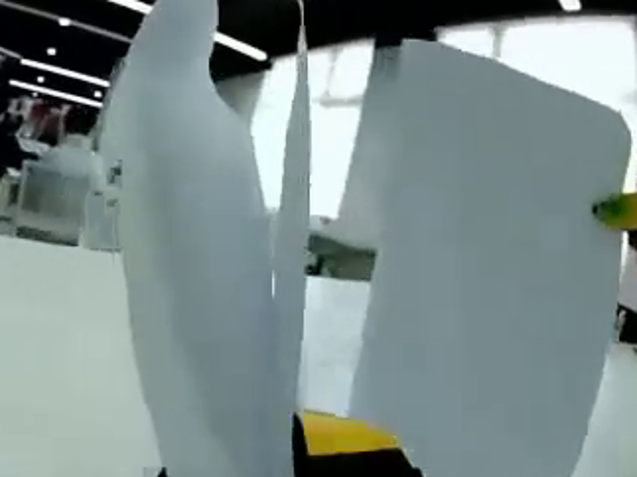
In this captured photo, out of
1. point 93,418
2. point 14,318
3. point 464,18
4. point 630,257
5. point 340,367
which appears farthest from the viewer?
point 464,18

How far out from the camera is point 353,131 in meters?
3.68

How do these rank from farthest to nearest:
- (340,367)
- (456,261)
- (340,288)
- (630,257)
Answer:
(630,257)
(340,288)
(340,367)
(456,261)

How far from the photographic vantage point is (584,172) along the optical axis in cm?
24.7

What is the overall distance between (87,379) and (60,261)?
19.18 inches

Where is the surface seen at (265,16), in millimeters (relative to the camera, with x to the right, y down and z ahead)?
(-556, -2477, 4156)

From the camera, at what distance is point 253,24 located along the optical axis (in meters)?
4.39

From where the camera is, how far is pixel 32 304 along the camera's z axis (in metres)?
0.48

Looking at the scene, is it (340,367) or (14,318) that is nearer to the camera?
(14,318)

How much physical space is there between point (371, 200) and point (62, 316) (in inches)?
120.94

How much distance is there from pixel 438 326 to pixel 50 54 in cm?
690.4

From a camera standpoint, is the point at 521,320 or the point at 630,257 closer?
the point at 521,320

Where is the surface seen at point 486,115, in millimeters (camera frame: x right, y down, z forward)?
(98, -69, 219)

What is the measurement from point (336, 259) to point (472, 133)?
291.9 cm

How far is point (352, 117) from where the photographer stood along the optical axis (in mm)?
3761

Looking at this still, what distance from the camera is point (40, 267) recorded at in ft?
2.12

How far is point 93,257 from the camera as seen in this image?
2.792ft

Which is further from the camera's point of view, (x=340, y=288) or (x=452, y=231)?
(x=340, y=288)

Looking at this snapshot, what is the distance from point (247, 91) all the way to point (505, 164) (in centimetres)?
535.1

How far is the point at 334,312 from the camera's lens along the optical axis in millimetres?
975

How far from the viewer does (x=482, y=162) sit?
8.65 inches

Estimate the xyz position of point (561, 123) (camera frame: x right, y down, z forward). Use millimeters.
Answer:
(165, -74, 238)

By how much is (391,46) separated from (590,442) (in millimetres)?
3642
